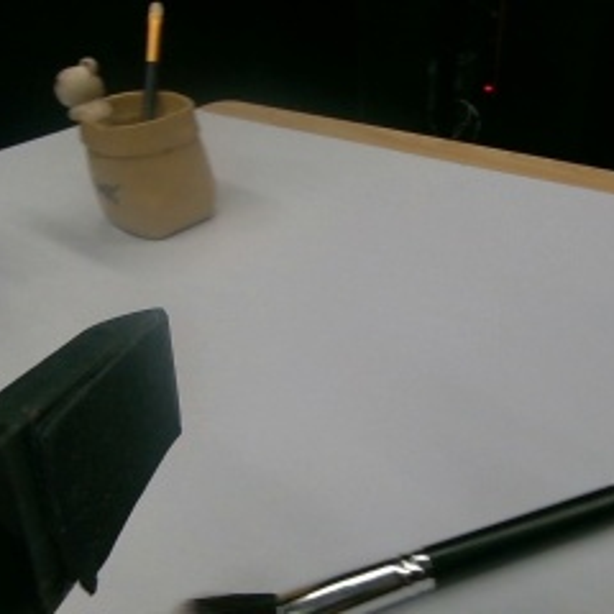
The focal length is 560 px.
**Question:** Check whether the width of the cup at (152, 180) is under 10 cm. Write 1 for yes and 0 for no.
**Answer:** 1

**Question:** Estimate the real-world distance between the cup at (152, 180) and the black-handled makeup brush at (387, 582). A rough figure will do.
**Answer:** Looks like 28 cm.

